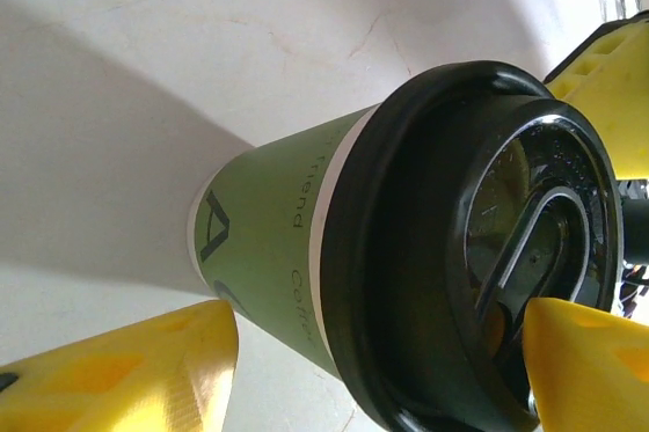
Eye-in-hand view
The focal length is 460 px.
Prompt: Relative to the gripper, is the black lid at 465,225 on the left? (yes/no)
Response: No

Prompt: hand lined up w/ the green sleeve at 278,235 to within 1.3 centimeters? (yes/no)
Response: No

